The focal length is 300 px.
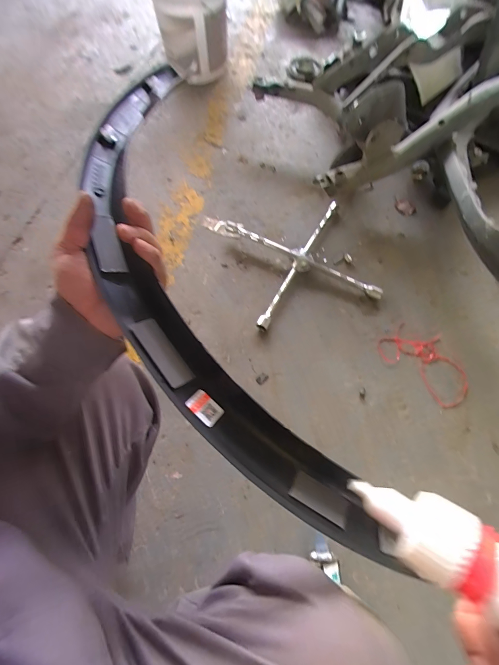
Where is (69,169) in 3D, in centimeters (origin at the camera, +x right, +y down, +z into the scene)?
(-53.3, -48.2, 90.0)

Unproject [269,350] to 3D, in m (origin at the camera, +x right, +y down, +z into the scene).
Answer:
(0.049, 0.043, 0.731)

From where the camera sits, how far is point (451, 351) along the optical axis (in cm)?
73.0

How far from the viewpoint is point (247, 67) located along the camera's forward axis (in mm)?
1255

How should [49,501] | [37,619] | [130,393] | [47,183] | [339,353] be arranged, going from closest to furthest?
[37,619]
[49,501]
[130,393]
[339,353]
[47,183]

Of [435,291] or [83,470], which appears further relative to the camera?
[435,291]

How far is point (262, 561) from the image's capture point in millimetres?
300

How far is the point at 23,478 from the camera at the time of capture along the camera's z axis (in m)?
0.301

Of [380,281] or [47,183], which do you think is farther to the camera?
[47,183]

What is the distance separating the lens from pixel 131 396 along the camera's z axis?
40.4 cm

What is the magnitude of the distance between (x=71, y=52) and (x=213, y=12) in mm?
530

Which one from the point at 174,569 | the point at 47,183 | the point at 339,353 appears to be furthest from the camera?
the point at 47,183

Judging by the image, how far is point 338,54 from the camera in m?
1.012

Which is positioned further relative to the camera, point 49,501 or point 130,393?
point 130,393

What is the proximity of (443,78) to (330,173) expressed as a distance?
25.31 inches

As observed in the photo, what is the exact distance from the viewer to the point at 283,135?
1.073m

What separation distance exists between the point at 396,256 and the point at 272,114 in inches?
27.29

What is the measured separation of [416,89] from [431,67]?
6.2 cm

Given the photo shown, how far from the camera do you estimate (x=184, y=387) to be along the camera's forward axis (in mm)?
267

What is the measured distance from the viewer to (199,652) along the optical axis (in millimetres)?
253

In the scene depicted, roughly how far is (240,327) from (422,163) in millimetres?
761

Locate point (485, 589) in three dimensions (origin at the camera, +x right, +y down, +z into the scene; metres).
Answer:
(0.083, 0.090, 0.107)

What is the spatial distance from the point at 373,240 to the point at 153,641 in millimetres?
906
